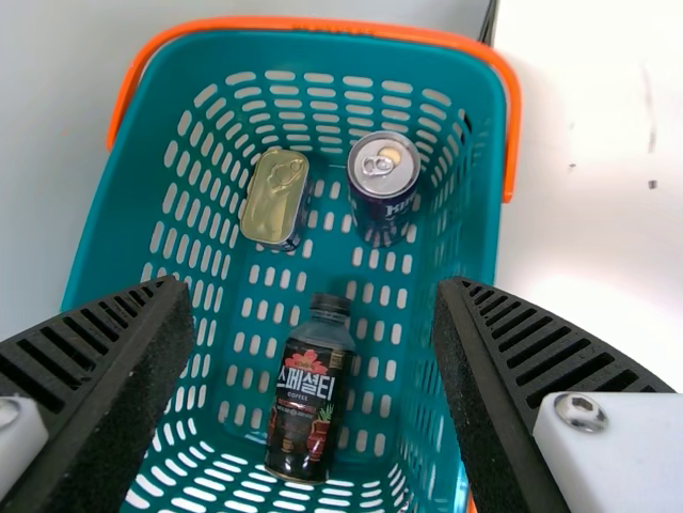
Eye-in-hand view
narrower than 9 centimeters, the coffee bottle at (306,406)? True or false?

true

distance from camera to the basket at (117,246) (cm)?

28.8 centimeters

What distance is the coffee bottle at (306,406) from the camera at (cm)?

35.9 centimeters

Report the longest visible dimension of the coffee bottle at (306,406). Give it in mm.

160 millimeters

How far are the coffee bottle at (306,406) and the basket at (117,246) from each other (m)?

0.200 meters

